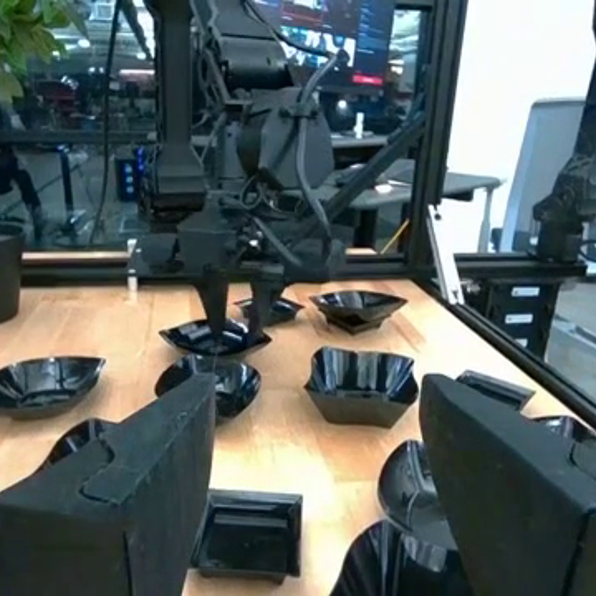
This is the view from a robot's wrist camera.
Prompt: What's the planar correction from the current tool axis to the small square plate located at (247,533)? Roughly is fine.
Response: left by 3 centimetres, then down by 18 centimetres

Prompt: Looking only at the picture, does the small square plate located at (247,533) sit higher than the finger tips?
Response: no

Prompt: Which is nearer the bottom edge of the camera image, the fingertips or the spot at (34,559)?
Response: the spot at (34,559)

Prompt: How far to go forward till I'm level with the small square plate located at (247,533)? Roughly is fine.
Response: 15 centimetres

